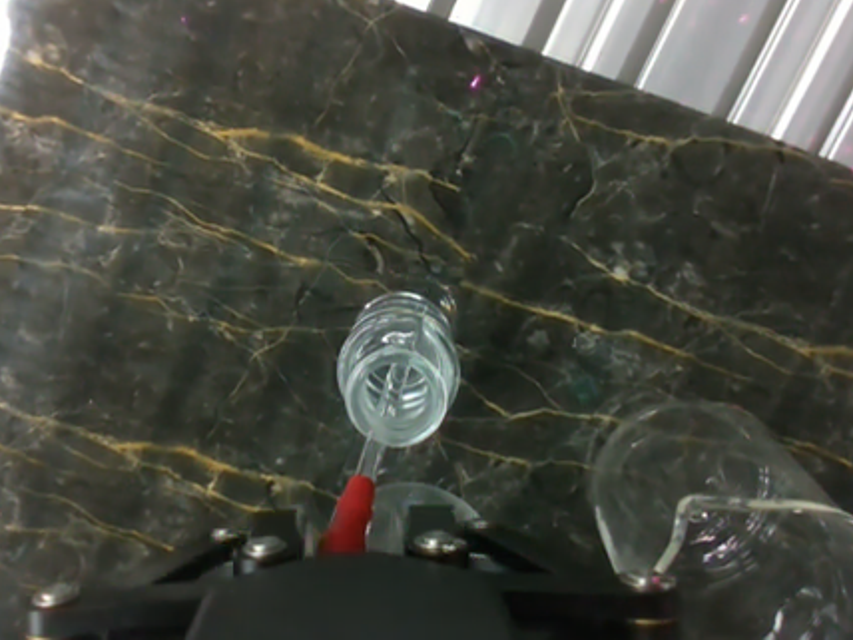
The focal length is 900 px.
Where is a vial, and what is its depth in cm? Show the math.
Position in the image: (397, 357)
Edge pixels: (345, 342), (454, 397)
Size in pixels = √((454 − 345)² + (397 − 342)²) = 122 px
Actual size ≈ 4.4 cm
Depth = focal length × actual size / size in pixels = 900 × 4.4 / 122 = 32.5 cm
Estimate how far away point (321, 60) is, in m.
0.357
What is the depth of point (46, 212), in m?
0.377
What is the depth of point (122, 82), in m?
0.365
